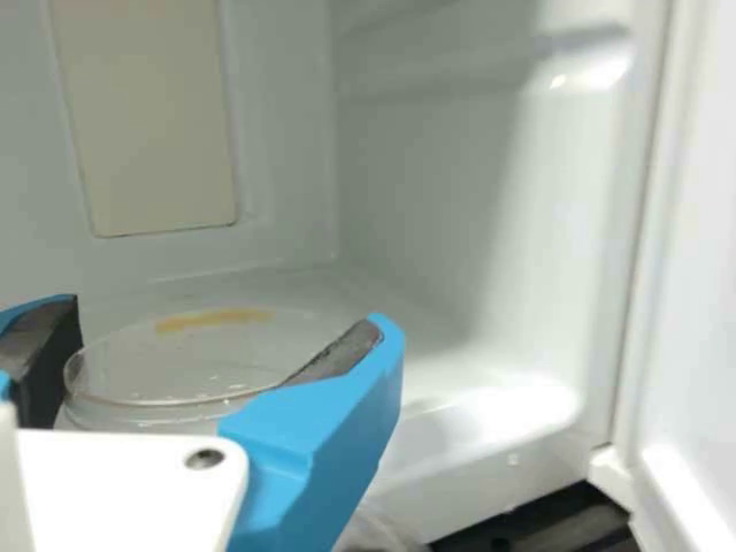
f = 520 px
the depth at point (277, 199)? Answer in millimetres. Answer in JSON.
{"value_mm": 395}
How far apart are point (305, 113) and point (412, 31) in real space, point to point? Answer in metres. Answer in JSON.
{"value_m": 0.115}
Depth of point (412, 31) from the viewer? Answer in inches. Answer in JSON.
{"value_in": 11.6}
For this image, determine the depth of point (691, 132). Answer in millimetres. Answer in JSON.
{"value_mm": 163}
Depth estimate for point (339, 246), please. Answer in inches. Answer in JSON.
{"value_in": 16.7}
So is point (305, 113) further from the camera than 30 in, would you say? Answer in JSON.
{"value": false}
